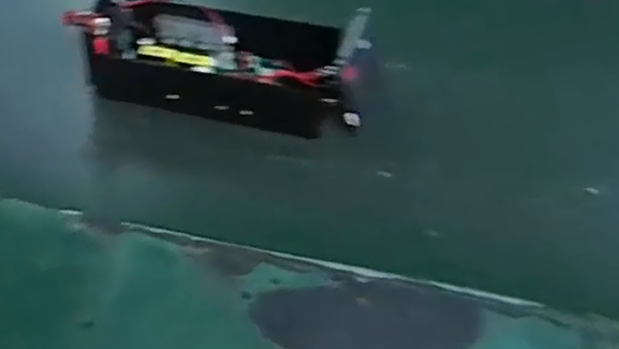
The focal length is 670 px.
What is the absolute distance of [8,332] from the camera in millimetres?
521

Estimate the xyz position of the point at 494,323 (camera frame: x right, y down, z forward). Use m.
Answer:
(0.142, 0.119, 0.565)

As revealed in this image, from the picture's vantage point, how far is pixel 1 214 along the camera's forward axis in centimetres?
56.7

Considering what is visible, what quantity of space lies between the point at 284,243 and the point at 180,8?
275 mm

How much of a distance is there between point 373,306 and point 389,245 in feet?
0.375

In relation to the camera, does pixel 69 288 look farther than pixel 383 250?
No

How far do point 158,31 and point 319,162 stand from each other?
232 mm

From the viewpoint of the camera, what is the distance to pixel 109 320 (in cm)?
53.9

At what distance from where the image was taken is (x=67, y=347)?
0.524 m

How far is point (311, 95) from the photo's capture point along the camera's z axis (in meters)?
0.681

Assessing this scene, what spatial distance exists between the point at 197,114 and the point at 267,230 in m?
0.143

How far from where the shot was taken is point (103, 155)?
0.685 m

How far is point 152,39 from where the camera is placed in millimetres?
723

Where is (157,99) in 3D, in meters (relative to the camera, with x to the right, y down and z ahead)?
(-0.161, -0.080, 0.691)

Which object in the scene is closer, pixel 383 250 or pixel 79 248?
pixel 79 248

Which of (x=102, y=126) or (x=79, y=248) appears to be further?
(x=102, y=126)

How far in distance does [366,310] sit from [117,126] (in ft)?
1.052

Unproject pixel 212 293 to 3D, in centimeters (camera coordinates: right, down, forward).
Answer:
(-8.3, 10.2, 56.2)

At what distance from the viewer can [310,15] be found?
1000mm

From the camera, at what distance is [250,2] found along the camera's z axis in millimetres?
1079

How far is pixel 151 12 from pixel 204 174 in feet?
0.620
